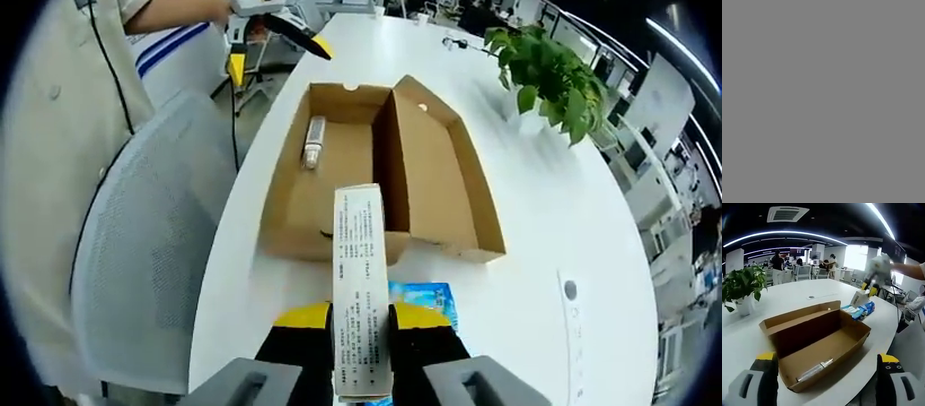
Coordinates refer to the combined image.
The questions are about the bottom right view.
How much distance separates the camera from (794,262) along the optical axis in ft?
9.333

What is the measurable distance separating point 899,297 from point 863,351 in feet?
7.372

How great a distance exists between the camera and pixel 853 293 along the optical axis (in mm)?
870

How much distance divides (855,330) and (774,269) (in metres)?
2.846

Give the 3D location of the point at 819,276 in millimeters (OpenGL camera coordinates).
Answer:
(-147, 995, -3047)

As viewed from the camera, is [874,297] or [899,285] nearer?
[874,297]

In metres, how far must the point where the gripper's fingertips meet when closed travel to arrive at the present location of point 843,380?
0.168

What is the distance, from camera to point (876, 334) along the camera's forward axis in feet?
1.164

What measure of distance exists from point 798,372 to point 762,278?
0.540 m

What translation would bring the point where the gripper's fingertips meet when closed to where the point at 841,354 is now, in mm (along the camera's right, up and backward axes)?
(57, -104, -145)

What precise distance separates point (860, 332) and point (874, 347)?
99 millimetres

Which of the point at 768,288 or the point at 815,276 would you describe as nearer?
the point at 768,288

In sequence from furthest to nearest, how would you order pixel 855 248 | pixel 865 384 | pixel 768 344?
pixel 855 248
pixel 768 344
pixel 865 384

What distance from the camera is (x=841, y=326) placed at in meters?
0.370

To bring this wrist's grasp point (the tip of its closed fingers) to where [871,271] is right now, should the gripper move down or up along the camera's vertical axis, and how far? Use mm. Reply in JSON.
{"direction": "up", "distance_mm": 212}

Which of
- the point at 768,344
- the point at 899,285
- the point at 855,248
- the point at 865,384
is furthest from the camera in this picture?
the point at 855,248

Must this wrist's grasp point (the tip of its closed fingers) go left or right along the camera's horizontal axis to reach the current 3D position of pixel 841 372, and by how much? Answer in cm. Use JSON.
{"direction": "right", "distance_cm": 4.9}

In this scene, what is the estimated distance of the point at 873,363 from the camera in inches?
8.72

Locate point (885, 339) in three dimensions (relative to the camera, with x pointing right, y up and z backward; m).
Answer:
(0.295, -0.160, -0.321)

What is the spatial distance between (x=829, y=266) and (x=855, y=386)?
10.369 ft

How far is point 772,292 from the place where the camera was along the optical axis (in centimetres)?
76.5

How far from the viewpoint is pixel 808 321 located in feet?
0.921

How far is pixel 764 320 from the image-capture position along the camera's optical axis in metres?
0.320

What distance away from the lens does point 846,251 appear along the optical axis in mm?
4762

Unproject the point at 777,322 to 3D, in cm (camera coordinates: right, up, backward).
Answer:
(-20.5, -7.7, -35.3)

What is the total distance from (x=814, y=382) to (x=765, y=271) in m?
3.234

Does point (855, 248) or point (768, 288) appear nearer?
point (768, 288)
